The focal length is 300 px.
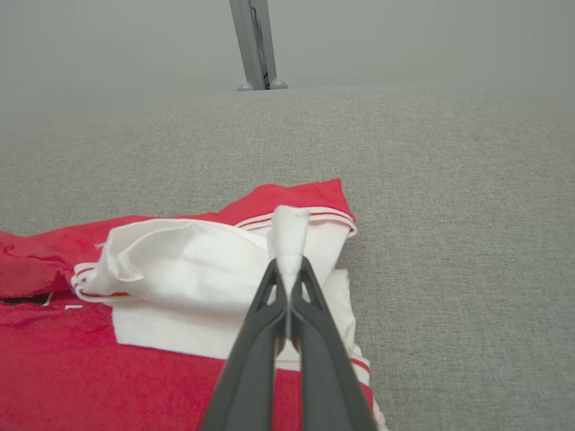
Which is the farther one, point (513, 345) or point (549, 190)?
point (549, 190)

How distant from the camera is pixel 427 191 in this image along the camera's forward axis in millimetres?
222

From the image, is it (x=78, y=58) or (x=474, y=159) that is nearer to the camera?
(x=474, y=159)

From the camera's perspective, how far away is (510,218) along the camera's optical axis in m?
0.206

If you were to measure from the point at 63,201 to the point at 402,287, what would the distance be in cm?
27.4

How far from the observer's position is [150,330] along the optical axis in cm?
15.3

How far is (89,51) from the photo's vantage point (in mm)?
469

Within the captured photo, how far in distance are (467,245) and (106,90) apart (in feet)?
2.014

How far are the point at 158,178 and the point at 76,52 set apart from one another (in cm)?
41.0

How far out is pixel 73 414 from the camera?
0.451 ft

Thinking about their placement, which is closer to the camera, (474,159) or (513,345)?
(513,345)

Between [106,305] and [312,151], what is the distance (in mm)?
187

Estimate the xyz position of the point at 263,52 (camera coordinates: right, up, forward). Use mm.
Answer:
(-39, 258, 461)

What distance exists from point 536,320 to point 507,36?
457 mm

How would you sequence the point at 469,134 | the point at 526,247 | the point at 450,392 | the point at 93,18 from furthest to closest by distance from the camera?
1. the point at 93,18
2. the point at 469,134
3. the point at 526,247
4. the point at 450,392

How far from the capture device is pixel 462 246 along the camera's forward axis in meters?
0.195

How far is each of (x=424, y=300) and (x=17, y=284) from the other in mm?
244

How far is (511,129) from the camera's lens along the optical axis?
0.850 ft

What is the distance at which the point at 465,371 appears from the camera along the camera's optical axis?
0.155 meters

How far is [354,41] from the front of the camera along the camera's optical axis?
1.447 ft

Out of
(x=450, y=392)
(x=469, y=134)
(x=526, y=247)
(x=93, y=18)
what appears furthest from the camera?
(x=93, y=18)

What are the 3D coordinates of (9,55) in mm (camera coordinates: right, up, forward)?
(-485, 279, 477)

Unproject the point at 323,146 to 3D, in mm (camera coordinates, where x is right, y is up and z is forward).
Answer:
(31, 60, 256)
